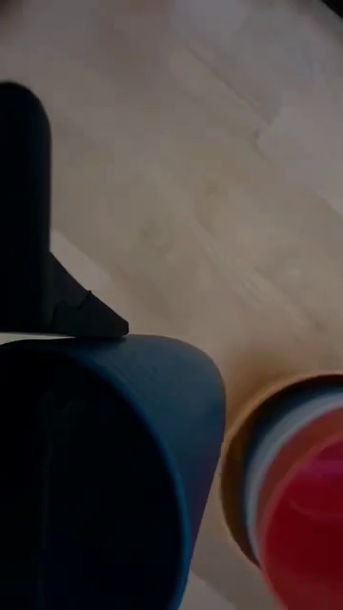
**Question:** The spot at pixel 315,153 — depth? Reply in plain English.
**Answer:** Around 26.5 cm.

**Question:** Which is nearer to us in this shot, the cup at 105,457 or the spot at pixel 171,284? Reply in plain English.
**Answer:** The cup at 105,457 is nearer.

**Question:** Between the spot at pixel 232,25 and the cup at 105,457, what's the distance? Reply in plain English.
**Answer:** Best guess: 34.2 cm.

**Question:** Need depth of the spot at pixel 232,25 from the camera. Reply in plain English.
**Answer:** It's 26.1 cm away.

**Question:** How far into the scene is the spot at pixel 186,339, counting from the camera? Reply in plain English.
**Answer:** I'd say 27.6 cm.

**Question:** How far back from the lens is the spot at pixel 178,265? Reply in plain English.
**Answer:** Depth: 27.3 cm.

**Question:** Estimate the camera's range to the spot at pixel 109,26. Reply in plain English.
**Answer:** The camera is 26.2 cm from the spot at pixel 109,26.

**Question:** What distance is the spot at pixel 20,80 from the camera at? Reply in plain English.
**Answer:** It's about 26.5 cm away.

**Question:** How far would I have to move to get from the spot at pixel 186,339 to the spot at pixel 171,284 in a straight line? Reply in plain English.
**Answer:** Around 5.1 cm.

